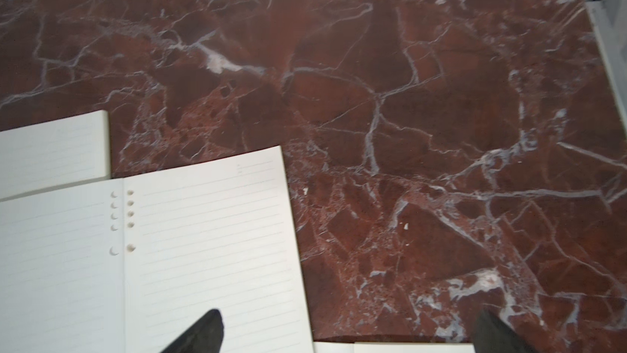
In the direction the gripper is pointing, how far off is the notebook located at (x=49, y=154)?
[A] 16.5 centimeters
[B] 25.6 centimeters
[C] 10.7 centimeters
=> [A]
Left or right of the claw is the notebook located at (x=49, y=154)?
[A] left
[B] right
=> [A]
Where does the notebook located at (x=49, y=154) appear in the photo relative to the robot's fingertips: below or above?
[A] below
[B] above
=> [B]
